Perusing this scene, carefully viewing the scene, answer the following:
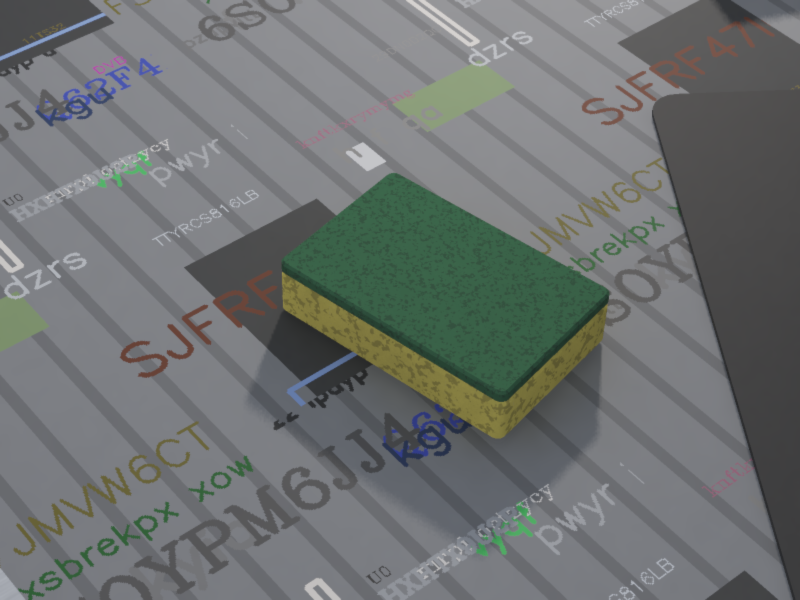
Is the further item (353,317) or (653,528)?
(353,317)

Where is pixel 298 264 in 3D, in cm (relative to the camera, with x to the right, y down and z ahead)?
(-4.0, -1.4, 69.2)

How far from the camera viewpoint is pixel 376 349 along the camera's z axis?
0.68 metres

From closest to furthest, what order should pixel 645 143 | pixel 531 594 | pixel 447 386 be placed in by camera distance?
pixel 531 594 → pixel 447 386 → pixel 645 143

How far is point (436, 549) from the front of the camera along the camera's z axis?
2.069ft

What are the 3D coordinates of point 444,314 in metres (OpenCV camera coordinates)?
(0.017, 0.006, 0.674)

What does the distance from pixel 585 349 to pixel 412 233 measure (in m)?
0.08

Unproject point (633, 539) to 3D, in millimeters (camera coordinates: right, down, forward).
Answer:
(84, 87, 636)

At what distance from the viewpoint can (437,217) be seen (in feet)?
2.34

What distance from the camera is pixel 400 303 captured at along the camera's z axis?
0.68 m

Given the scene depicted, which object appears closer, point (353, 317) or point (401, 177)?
point (353, 317)

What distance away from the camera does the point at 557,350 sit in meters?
0.67

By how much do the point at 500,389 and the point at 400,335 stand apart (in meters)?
0.05

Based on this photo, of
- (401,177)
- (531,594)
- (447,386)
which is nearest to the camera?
(531,594)

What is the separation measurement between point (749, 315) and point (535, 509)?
0.443 ft

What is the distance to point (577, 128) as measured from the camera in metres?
0.80

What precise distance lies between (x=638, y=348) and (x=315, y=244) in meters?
0.14

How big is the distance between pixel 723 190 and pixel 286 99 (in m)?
0.20

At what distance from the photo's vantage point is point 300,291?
69.5cm

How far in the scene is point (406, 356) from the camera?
0.67 meters

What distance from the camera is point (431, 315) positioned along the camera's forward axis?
0.67 metres

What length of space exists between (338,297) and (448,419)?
6.3cm

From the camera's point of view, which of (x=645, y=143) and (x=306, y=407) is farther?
(x=645, y=143)
